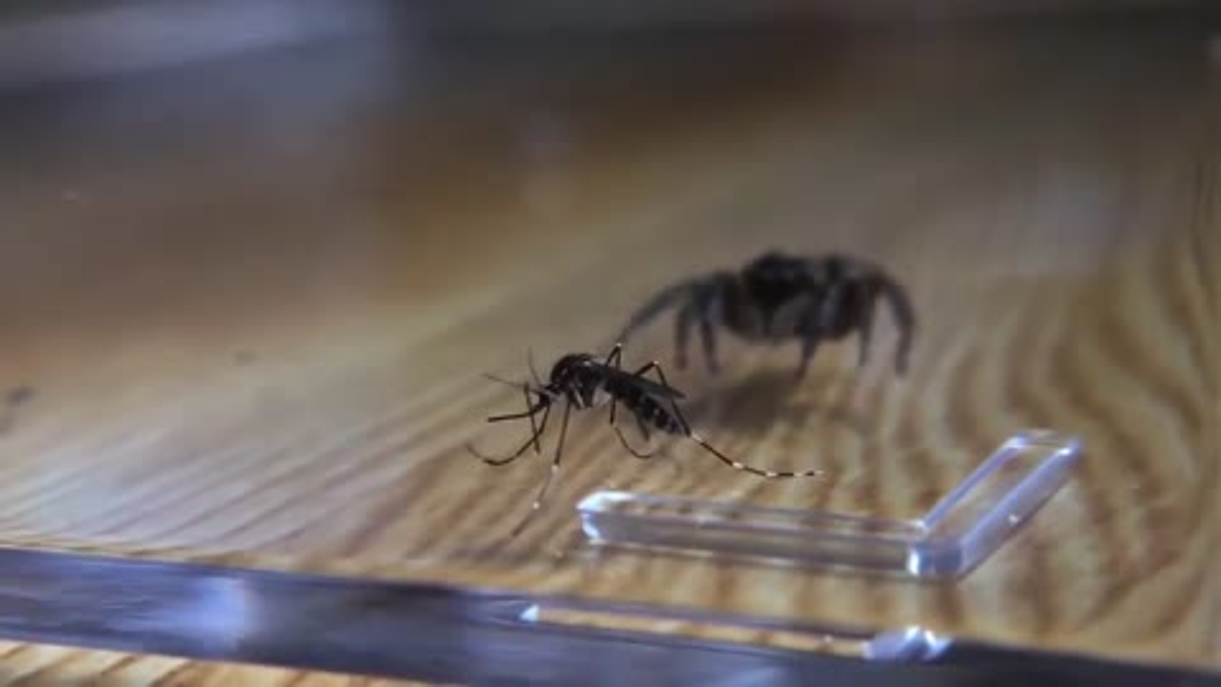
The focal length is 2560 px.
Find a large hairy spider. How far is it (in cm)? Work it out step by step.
Pixel: (784, 306)
Opposite edges: (629, 319), (909, 301)
Size in pixels = √((909 - 629)² + (319 - 301)²) = 281 px
Real size ≈ 1.2 cm
Depth = focal length · real size / size in pixels = 2560 · 1.2 / 281 = 10.9 cm
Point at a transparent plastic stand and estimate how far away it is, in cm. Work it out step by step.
Pixel: (848, 533)
Opposite edges: (588, 538), (1067, 477)
Size in pixels = √((1067 - 588)² + (538 - 477)²) = 483 px
Real size ≈ 1.5 cm
Depth = focal length · real size / size in pixels = 2560 · 1.5 / 483 = 8.0 cm
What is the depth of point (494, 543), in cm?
8.0
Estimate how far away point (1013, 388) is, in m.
0.100
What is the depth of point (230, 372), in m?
0.105
